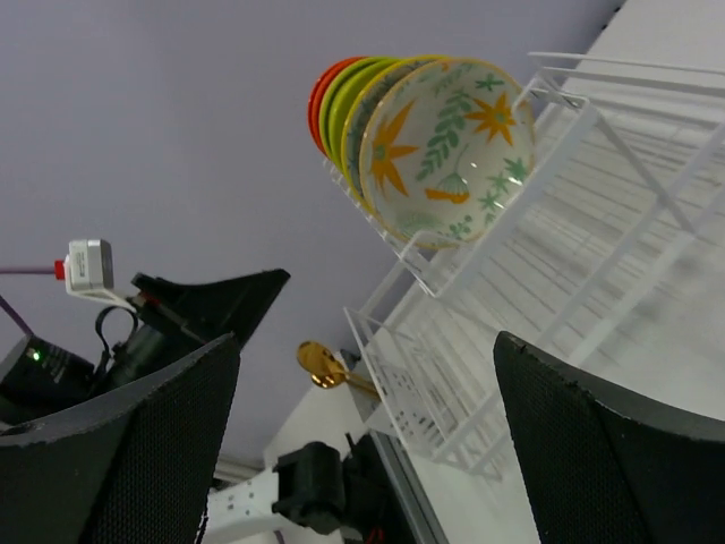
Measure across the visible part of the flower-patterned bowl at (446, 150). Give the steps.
Real size: about 12.4 cm
Opposite edges: (384, 225), (508, 76)
Size in pixels = sqrt((508 - 384)^2 + (225 - 76)^2) = 194 px
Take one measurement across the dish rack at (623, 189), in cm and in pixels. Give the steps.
Real size: about 51.5 cm
Opposite edges: (383, 405), (673, 65)
Size in pixels = sqrt((673 - 383)^2 + (405 - 65)^2) = 447 px
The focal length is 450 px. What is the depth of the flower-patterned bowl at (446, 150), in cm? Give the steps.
Depth = focal length * real size / size in pixels = 450 * 12.4 / 194 = 28.8 cm
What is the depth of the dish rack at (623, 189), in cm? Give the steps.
Depth = focal length * real size / size in pixels = 450 * 51.5 / 447 = 51.8 cm
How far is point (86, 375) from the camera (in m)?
0.344
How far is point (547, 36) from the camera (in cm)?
67.6
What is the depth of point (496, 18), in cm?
64.2
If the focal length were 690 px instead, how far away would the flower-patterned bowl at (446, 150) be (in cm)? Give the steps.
Depth = focal length * real size / size in pixels = 690 * 12.4 / 194 = 44.1 cm
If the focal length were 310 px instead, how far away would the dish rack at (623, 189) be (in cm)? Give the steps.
Depth = focal length * real size / size in pixels = 310 * 51.5 / 447 = 35.7 cm
